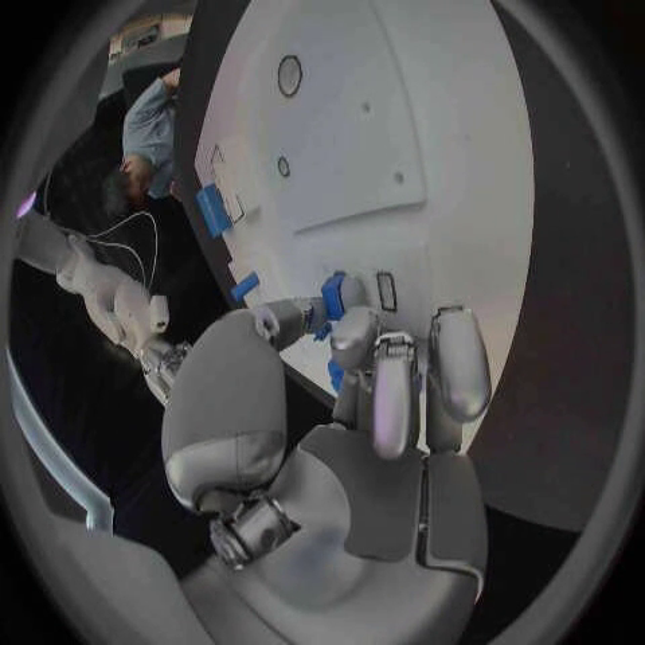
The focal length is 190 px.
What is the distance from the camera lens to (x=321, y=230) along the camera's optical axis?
0.130 m

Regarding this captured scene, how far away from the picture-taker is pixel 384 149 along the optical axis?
2.66 inches

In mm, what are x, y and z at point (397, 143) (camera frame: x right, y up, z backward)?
(32, 64, -62)

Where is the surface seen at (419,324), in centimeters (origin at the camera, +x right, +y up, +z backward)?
(6.0, -0.1, -10.6)

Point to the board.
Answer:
(403, 120)

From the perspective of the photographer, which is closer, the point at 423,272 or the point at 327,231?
the point at 423,272

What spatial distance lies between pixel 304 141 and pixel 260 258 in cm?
14.9

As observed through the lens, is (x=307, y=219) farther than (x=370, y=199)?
Yes

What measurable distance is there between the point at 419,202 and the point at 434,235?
16mm

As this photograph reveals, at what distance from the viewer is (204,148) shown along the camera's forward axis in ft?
0.588

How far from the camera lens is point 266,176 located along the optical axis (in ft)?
0.423

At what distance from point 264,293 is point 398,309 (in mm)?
201

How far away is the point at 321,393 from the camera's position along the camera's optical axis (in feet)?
1.227

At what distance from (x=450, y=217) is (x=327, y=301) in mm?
86

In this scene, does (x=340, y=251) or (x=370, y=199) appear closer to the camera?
(x=370, y=199)

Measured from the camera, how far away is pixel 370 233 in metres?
0.103

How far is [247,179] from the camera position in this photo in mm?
145

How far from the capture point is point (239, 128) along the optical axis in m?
0.117
